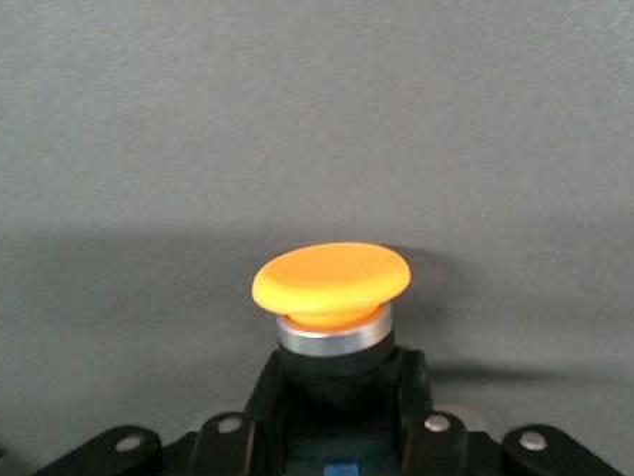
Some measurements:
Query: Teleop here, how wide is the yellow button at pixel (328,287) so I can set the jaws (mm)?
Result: 38 millimetres
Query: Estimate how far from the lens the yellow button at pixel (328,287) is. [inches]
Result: 5.2 inches
